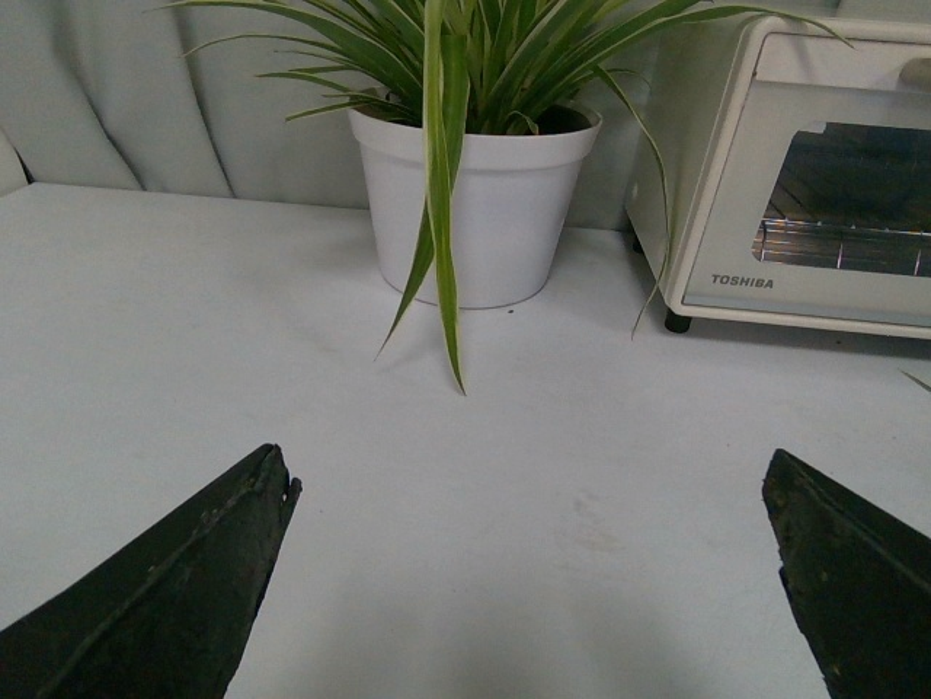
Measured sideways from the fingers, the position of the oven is 7 inches right.
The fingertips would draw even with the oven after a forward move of 10 inches.
